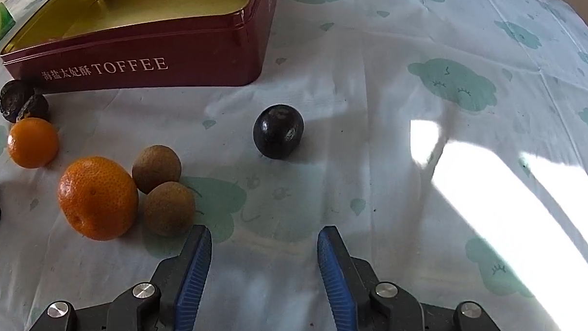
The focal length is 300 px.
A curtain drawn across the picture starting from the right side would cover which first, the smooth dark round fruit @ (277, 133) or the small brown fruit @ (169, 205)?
the smooth dark round fruit
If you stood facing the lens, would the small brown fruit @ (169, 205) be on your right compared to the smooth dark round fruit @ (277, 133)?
yes
